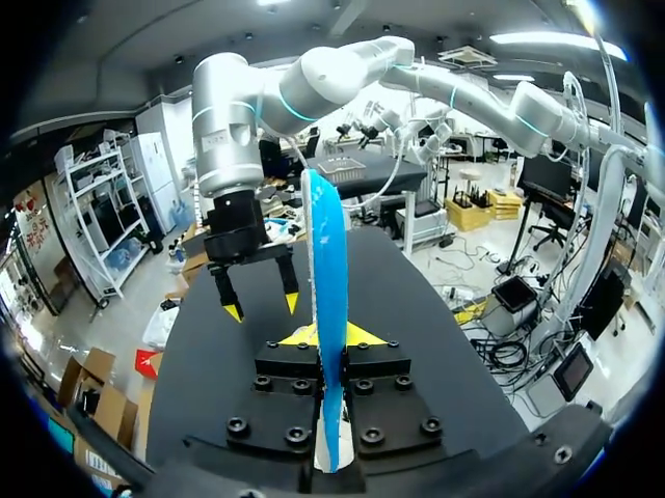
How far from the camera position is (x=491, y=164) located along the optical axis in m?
4.242

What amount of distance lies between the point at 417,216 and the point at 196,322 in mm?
1711

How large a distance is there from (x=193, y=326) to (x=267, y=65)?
4.723 m

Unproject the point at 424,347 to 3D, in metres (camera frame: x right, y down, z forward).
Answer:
(0.169, 0.195, 0.356)

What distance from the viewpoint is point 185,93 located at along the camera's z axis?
3.020 metres

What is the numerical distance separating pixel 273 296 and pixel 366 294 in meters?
0.231

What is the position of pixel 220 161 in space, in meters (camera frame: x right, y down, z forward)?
(-0.142, -0.102, 0.234)

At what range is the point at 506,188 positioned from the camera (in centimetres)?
286.7

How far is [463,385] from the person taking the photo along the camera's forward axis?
0.877 feet

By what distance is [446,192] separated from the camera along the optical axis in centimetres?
224.1

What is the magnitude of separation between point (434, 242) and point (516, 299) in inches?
45.02

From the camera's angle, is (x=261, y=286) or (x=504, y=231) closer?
(x=261, y=286)

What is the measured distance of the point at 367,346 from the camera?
0.278 feet

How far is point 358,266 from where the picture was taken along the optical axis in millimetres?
594

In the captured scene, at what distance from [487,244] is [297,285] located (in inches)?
84.43

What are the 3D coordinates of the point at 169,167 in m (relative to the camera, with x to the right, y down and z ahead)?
(-3.246, -1.500, 3.245)

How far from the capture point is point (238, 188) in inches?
10.20

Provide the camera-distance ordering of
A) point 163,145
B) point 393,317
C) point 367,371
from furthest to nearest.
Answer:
1. point 163,145
2. point 393,317
3. point 367,371

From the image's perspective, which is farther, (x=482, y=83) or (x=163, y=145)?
(x=482, y=83)

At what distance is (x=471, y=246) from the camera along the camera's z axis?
1.808m

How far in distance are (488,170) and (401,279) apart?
492.2cm

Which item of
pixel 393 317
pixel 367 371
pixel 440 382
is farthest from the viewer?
pixel 393 317

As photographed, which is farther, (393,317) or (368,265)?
(368,265)
